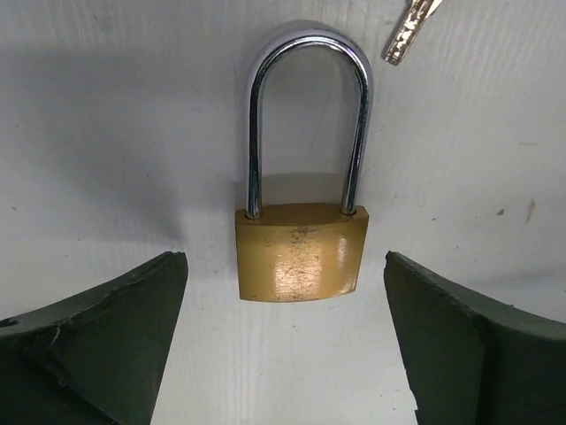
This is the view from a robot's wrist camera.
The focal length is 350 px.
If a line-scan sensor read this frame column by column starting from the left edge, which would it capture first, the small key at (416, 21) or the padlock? The padlock
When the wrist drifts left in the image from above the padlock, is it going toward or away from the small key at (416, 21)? Away from
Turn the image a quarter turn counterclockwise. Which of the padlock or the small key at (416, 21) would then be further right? The padlock
